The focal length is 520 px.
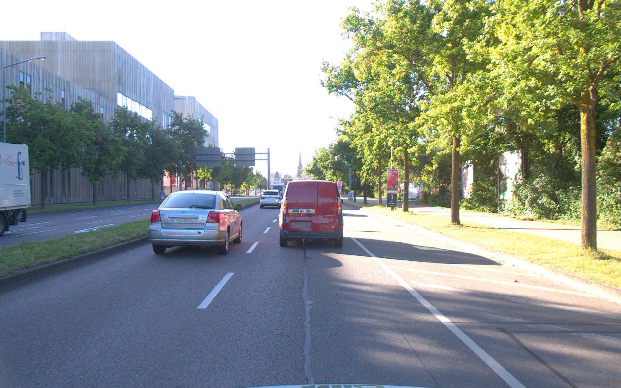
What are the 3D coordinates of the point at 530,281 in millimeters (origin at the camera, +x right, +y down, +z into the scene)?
(3772, 1520, 9163)

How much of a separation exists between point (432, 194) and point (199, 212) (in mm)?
43481

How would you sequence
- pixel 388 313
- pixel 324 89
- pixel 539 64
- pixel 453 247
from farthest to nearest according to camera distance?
pixel 324 89, pixel 453 247, pixel 539 64, pixel 388 313

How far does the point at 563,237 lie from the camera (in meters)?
15.7

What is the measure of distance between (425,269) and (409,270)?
0.39 meters

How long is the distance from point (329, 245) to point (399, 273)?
16.4 ft

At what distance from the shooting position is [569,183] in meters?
23.8

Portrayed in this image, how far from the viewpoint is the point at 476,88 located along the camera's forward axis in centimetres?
1386

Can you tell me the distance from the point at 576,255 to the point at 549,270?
4.70ft

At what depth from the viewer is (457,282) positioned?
29.2 feet

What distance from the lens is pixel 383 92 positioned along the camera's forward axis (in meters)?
26.9

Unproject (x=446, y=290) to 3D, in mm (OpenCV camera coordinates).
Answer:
(2041, 1480, 8149)

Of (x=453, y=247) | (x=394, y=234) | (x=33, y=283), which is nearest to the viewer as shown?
(x=33, y=283)

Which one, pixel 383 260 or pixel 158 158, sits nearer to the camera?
pixel 383 260

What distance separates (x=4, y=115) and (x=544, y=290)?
133 ft

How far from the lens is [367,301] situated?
7312 millimetres

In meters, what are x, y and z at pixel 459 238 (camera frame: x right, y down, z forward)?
(4.41, 1.39, 16.04)

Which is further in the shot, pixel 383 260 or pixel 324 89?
pixel 324 89

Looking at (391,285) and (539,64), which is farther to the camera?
(539,64)

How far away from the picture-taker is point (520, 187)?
1019 inches

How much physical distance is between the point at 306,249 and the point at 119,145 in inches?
1626

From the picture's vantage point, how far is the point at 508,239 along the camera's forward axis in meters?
15.7

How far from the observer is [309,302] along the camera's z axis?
281 inches
